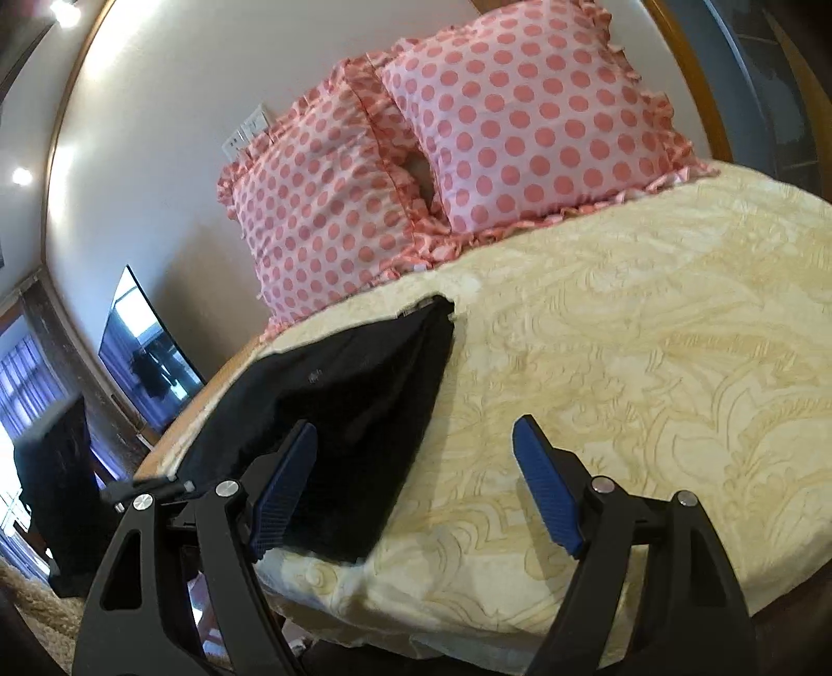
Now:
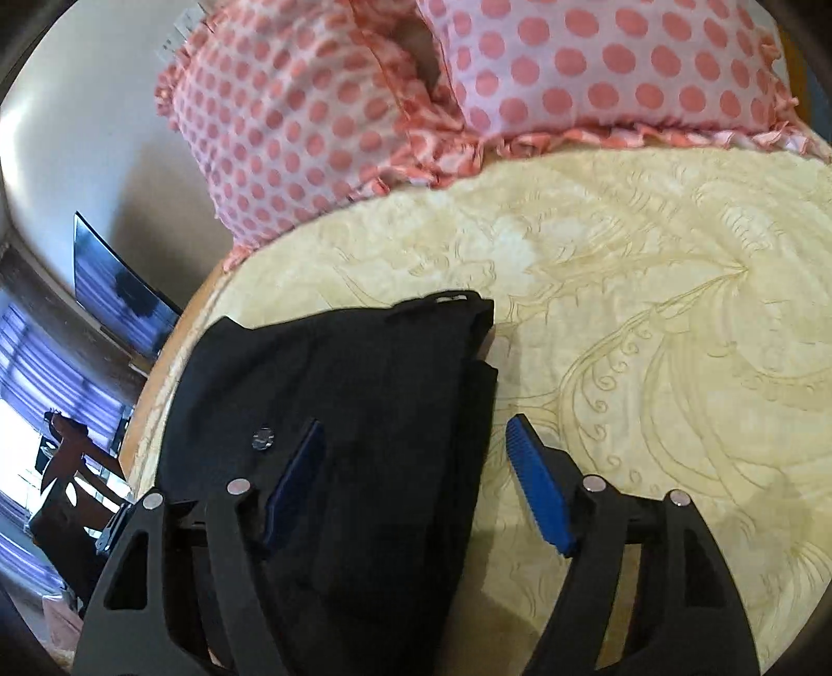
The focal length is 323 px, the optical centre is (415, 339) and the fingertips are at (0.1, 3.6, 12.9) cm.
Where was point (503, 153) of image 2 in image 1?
[474, 244]
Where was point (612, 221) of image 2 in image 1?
[531, 262]
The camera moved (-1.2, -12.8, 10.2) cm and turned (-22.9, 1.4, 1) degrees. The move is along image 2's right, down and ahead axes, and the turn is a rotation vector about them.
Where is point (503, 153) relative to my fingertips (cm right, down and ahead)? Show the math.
Same point in image 1: (474, 244)
Lens distortion: too large to triangulate
Depth ≈ 25.8 cm
Right of the camera ≈ 8.3 cm
Down from the camera ≈ -17.4 cm
Offset = (right, down, depth) − fingertips = (8.3, -17.4, 25.8) − (0.1, 3.6, 12.9) = (8.2, -21.0, 12.9) cm
Is that point where the fingertips would close? no
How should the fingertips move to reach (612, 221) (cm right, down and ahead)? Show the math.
Same point in image 1: (531, 262)
Lens distortion: too large to triangulate
Depth ≈ 16.2 cm
Right of the camera ≈ 12.2 cm
Down from the camera ≈ -7.3 cm
Offset = (right, down, depth) − fingertips = (12.2, -7.3, 16.2) − (0.1, 3.6, 12.9) = (12.1, -10.9, 3.3) cm
Is that point where the fingertips would close? no
